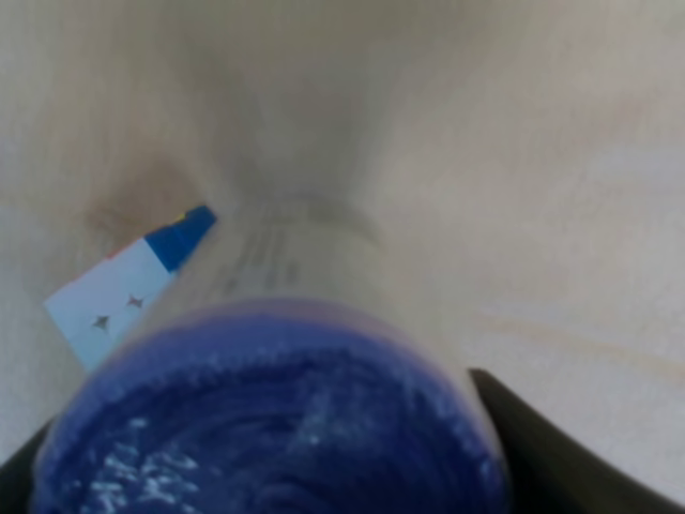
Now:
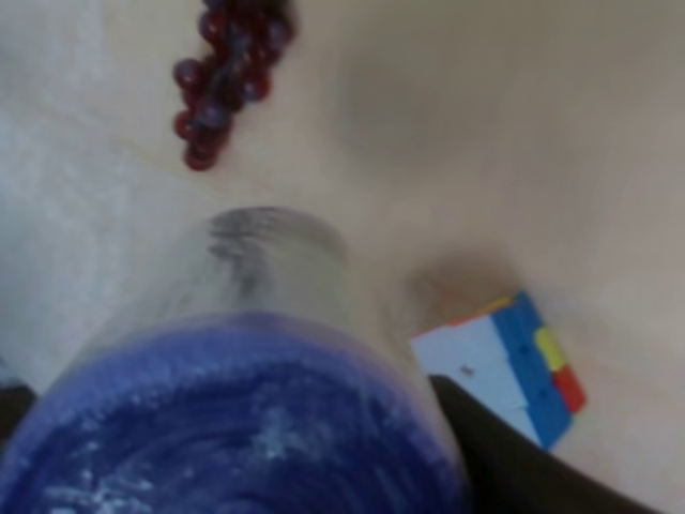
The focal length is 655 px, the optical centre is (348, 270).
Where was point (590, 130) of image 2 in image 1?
[207, 26]
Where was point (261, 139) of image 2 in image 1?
out of view
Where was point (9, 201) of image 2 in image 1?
out of view
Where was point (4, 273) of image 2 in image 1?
out of view
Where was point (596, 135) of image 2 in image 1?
[215, 30]
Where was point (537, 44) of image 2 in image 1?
out of view
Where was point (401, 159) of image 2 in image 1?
[32, 92]
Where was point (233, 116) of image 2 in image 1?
out of view
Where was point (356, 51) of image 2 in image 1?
out of view
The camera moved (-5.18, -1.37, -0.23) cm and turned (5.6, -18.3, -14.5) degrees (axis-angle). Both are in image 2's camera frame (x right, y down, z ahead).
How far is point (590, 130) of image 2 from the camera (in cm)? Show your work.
Match in image 1: (207, 26)
Lens distortion: small
Without the rotation = (207, 26) rotated by (-5.6, 18.3, 14.5) degrees = (473, 97)
Shift in x = 473 − 590 = -117 px
Pixels from centre = 473 − 348 = 125 px
Depth = (focal length × move right − pixels from centre × move ahead) / shift = (655 × (-5.18) − 125 × (-0.23)) / (-117) = (-3392.9 − (-28.75)) / (-117) = -3364.15 / (-117) = 28.8 cm
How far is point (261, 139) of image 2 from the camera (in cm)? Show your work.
Match in image 1: out of view, so can't triangulate
Depth by eye ≈ 41.8 cm
